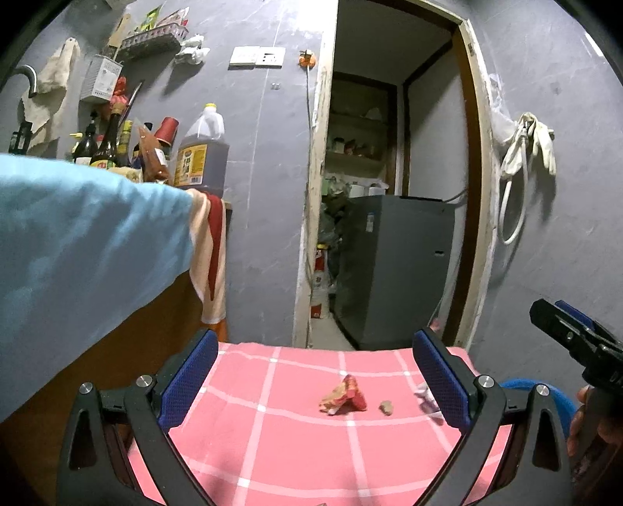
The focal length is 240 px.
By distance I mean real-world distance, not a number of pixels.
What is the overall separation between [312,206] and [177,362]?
0.632m

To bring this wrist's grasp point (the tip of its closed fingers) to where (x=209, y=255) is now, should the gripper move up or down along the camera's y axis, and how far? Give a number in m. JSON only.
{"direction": "up", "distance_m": 0.049}

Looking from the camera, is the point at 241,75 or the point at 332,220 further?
the point at 332,220

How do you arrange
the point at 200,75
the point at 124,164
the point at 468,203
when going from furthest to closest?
the point at 468,203 > the point at 200,75 > the point at 124,164

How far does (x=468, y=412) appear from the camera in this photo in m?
0.054

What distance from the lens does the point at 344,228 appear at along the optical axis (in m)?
1.542

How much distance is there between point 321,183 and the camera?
2.216ft

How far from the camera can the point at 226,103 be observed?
56.3cm

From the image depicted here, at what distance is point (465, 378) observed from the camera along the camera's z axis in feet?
0.214

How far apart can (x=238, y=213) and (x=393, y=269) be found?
0.788 m

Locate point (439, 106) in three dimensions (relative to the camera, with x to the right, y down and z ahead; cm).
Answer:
(86.3, -107.1, 121.1)

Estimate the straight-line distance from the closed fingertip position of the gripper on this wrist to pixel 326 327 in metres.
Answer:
1.474

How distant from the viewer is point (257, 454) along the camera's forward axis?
0.169m

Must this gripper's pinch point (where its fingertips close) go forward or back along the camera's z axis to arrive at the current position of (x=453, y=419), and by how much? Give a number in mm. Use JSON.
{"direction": "back", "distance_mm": 71}

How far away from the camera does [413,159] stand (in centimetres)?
164.2

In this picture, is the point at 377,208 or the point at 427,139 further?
the point at 427,139

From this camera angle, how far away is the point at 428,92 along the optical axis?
4.226ft

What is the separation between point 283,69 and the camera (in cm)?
55.9

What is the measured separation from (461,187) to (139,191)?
1.405 m

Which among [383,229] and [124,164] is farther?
[383,229]

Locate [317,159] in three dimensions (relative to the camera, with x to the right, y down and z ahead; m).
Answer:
(0.011, -0.300, 0.647)

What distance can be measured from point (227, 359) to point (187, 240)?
184mm

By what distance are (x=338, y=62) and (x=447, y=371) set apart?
2.333 meters

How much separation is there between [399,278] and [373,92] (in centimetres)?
178.2

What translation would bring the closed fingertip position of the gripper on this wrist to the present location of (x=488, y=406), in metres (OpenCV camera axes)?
(0.055, 0.010, -0.081)

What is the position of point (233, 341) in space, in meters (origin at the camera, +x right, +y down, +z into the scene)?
(-0.258, 0.253, 0.709)

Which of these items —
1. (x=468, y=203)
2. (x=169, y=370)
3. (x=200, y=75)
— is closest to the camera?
(x=169, y=370)
